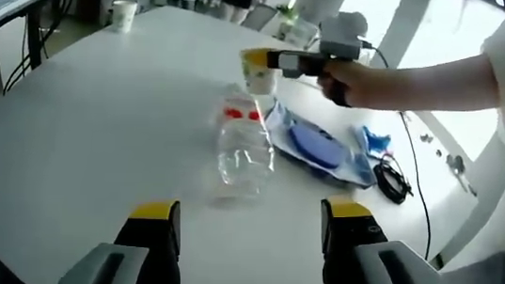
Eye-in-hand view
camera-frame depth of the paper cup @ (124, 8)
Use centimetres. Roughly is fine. 39
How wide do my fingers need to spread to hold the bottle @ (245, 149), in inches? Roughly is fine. 2
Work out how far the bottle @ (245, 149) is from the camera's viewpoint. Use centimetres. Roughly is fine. 19
